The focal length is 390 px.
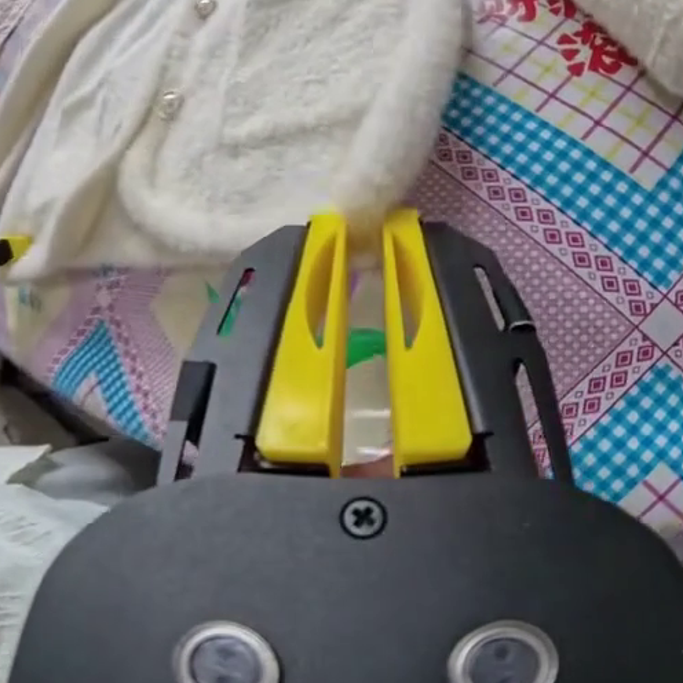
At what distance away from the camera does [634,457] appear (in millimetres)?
153

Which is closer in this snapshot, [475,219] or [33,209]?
[475,219]

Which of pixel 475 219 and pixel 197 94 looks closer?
pixel 475 219

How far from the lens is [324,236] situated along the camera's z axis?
10.3 centimetres

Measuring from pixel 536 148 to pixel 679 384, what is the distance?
0.140 m

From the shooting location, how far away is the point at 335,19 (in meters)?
0.195

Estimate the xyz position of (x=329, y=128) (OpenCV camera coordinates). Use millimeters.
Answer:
(-9, -119, 197)

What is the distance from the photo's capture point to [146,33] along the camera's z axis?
1.009 feet

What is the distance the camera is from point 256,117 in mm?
224

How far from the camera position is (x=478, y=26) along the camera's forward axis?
6.78 inches

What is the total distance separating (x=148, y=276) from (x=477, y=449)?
29.5 centimetres

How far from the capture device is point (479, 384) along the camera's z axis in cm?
7.3

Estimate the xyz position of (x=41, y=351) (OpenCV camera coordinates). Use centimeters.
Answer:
(-33.7, 3.5, 37.7)

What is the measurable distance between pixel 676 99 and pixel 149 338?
1.264 feet

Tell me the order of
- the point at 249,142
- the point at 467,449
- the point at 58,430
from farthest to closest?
the point at 58,430 > the point at 249,142 > the point at 467,449

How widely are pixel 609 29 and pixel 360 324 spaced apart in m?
0.208

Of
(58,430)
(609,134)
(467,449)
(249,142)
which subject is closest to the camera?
(467,449)

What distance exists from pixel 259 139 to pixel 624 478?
0.924 ft

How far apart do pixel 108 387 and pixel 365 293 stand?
0.249 meters

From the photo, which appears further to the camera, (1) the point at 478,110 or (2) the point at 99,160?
(2) the point at 99,160

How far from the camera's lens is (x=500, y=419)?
6.8cm

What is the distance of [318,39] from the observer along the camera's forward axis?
0.202 metres

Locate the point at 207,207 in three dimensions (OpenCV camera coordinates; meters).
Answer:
(-0.091, -0.084, 0.238)
